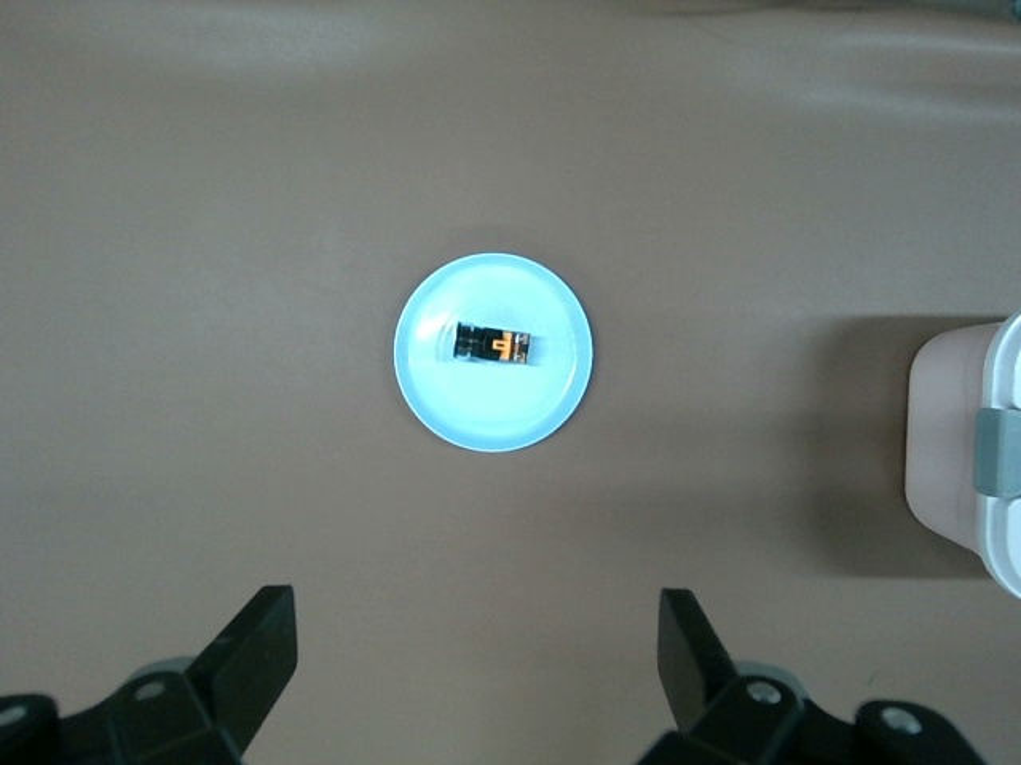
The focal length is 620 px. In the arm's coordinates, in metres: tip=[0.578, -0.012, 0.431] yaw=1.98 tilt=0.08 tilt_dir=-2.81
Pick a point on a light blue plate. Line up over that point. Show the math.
Light blue plate: pixel (480, 405)
Going straight down, the gripper lands at: (503, 450)
Offset right in the picture ≈ -0.022 m
Offset up in the picture ≈ 0.043 m
Picture right, in the arm's axes = (cos(yaw), sin(yaw)) = (cos(1.98), sin(1.98)) = (-0.398, 0.917)
Picture up, in the arm's axes = (-sin(yaw), cos(yaw)) = (-0.917, -0.398)
Move = offset right × picture right + offset up × picture up = -0.022 × (-0.398, 0.917) + 0.043 × (-0.917, -0.398) = (-0.031, -0.037) m
Target = tip + move = (0.578, -0.012) + (-0.031, -0.037) = (0.547, -0.049) m
Distance to move = √((-0.031)² + (-0.037)²) = 0.048 m
Lined up before moving (within 0.02 m)? 0.048 ≥ 0.02, so no
